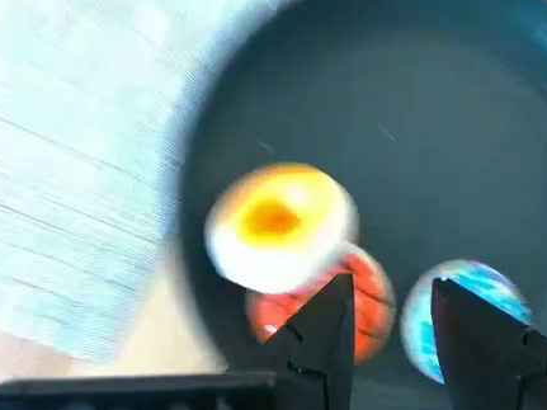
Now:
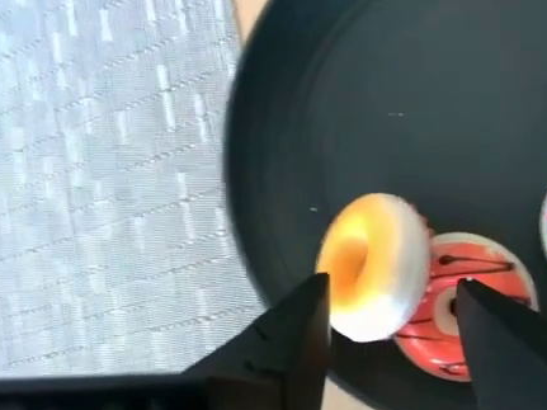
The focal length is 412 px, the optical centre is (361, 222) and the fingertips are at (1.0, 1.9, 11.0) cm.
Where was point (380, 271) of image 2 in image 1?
[305, 241]
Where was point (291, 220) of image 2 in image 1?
[239, 139]
